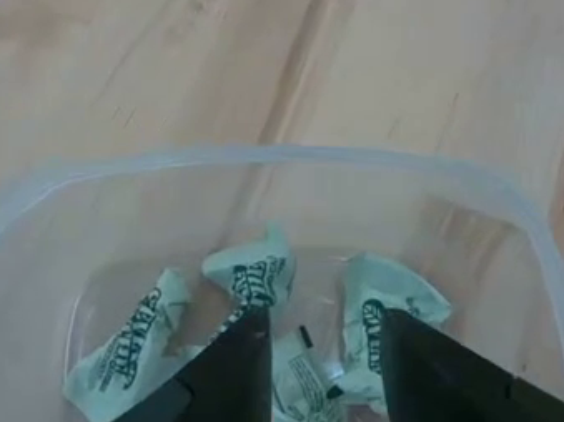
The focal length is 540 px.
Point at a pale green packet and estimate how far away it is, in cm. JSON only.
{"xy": [383, 284], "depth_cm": 16.1}
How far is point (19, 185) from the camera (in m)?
0.175
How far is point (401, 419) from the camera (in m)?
0.092
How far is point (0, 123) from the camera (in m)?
0.181
